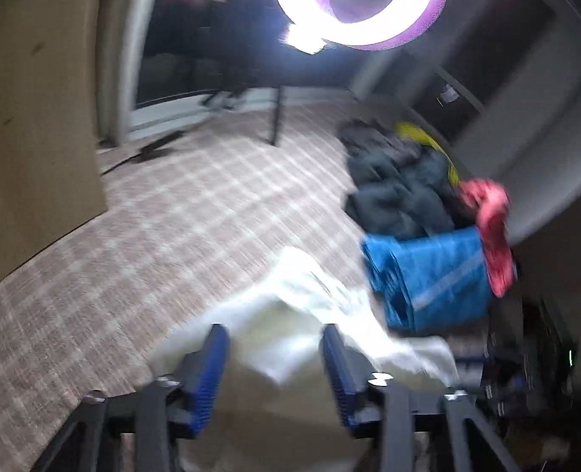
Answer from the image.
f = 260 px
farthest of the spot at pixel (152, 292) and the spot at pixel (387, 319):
the spot at pixel (387, 319)
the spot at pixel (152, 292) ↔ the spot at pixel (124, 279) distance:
0.03 metres
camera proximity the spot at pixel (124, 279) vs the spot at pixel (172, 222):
the spot at pixel (124, 279)
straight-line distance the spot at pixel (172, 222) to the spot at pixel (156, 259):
0.05 metres
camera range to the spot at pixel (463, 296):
0.32 metres
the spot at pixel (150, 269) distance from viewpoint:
0.24 metres
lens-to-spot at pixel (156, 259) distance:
0.25 metres
